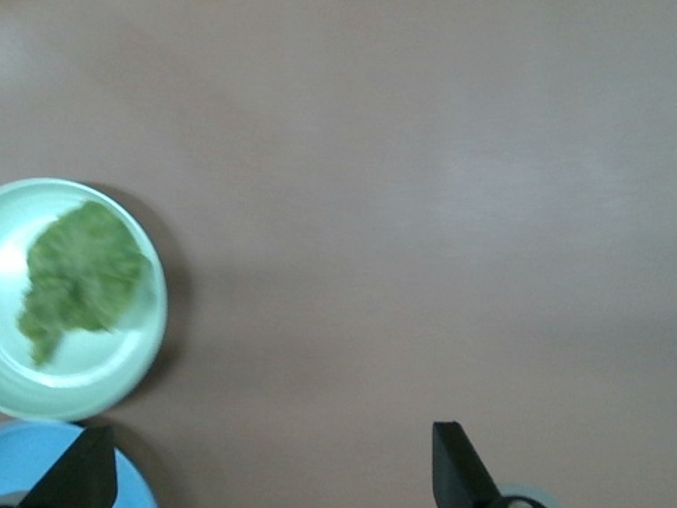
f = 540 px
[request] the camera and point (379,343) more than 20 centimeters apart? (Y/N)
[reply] Y.
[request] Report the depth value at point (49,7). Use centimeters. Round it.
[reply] Point (49,7) has a depth from the camera of 44 centimeters.
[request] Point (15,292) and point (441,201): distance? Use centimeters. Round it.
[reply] In the real scene, point (15,292) and point (441,201) are separated by 37 centimeters, point to point.
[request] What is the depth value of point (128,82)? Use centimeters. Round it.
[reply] From where the picture was taken, point (128,82) is about 44 centimeters away.
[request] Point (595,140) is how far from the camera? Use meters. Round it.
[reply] Point (595,140) has a depth from the camera of 0.45 meters.
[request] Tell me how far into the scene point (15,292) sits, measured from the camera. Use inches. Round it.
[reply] Along the camera's viewing axis, point (15,292) is 18 inches out.
